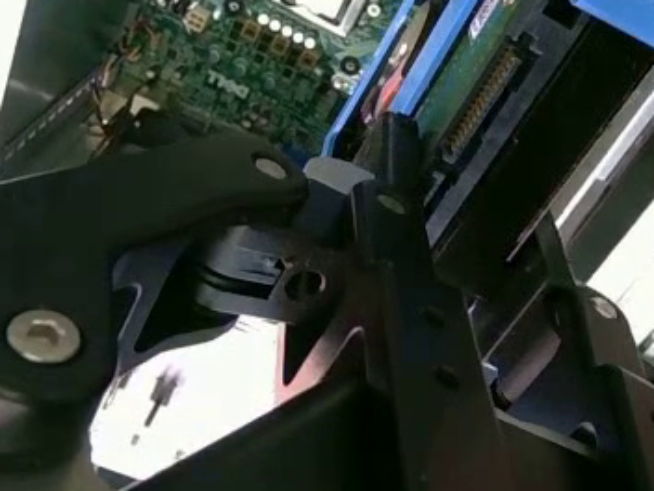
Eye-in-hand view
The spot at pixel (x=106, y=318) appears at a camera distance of 7.6cm.
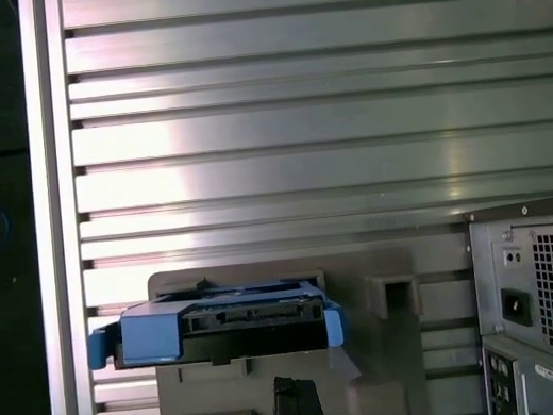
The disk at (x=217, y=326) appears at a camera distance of 19.2cm.
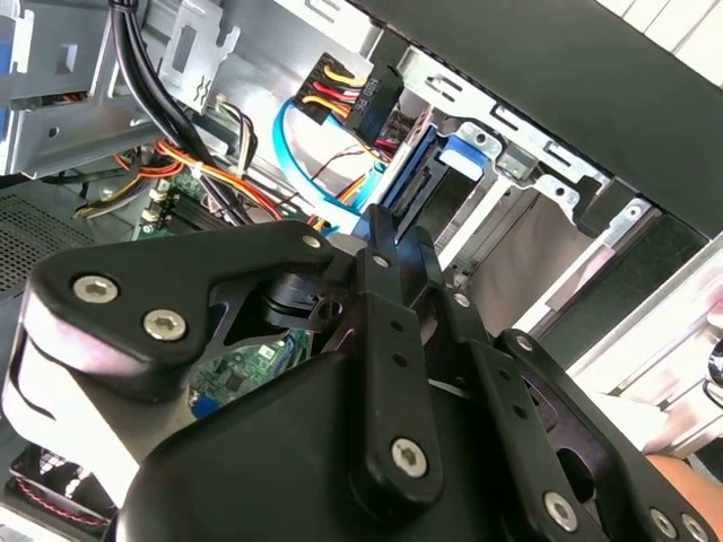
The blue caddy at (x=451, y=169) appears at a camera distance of 17.5cm.
